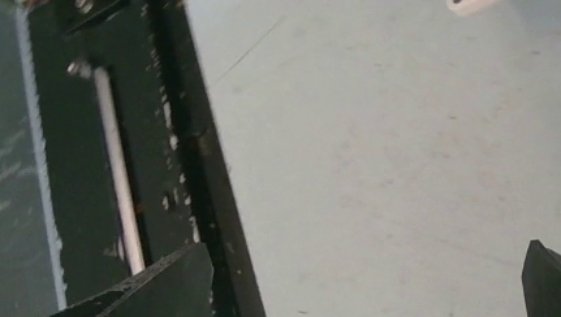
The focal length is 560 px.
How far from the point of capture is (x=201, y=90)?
444 millimetres

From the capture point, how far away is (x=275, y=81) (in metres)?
0.41

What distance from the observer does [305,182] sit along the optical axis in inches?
14.84

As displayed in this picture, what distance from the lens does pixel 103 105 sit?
473 millimetres

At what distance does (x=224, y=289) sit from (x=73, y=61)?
23.8 cm

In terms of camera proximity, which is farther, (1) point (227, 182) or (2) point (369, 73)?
(1) point (227, 182)

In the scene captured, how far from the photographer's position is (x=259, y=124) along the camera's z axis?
15.97 inches

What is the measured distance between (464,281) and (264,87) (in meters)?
0.20

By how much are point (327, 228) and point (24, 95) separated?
0.31 m

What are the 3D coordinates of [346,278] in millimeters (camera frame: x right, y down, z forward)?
(42, 75, 346)

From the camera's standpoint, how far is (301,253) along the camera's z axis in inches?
14.36

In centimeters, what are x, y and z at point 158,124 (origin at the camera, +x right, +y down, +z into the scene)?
(-9.0, -2.5, 44.6)

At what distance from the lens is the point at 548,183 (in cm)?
30.3

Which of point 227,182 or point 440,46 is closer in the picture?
point 440,46

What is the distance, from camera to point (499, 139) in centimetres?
32.3

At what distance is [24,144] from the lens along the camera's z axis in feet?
1.65

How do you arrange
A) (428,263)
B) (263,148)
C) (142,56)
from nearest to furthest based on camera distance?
(428,263)
(263,148)
(142,56)

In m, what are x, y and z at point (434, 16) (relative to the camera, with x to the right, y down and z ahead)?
(0.101, -0.094, 0.364)

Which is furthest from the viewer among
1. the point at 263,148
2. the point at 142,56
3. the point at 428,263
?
the point at 142,56

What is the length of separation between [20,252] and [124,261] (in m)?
0.11

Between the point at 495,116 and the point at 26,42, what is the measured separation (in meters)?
0.41

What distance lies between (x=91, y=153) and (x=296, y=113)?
17.2 cm

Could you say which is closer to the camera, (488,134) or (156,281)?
(156,281)
